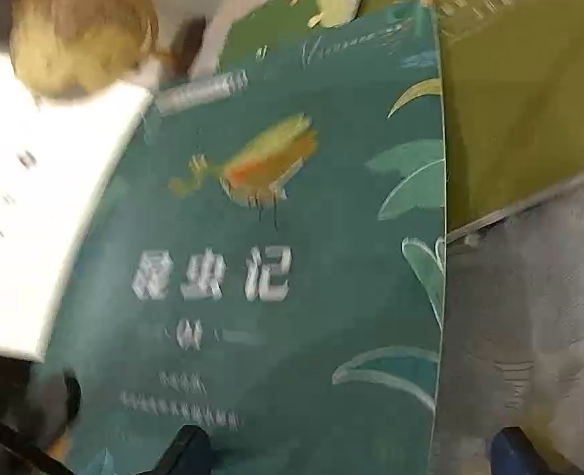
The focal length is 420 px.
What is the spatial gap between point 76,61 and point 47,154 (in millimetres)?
1402

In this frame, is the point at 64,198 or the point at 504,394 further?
the point at 64,198

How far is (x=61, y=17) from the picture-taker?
359 mm

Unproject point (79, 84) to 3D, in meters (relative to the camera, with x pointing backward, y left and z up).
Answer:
(-0.425, 0.253, 0.191)

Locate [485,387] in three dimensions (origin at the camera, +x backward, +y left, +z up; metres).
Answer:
(-0.099, -0.053, -0.040)

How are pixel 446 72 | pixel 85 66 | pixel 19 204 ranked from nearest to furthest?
1. pixel 446 72
2. pixel 85 66
3. pixel 19 204

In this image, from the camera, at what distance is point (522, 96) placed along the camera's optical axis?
0.106 meters

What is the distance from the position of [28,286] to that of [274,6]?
1.519m

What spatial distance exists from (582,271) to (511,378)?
0.114 ft

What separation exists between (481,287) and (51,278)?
1.655m

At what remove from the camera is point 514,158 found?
4.14 inches

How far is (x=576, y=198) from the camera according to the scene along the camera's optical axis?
0.091 meters

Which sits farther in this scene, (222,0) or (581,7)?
(222,0)

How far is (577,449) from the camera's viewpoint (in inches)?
2.86

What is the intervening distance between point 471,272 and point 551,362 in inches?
1.43

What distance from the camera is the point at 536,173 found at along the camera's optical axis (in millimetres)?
99

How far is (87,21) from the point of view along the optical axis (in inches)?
14.76

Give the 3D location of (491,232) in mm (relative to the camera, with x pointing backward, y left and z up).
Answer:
(-111, -57, 3)

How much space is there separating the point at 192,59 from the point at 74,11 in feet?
0.544

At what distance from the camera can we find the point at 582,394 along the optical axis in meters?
0.077

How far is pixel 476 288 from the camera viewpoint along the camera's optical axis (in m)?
0.110

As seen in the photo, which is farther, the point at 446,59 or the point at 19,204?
the point at 19,204

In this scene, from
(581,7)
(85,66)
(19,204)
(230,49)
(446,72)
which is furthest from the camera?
(19,204)
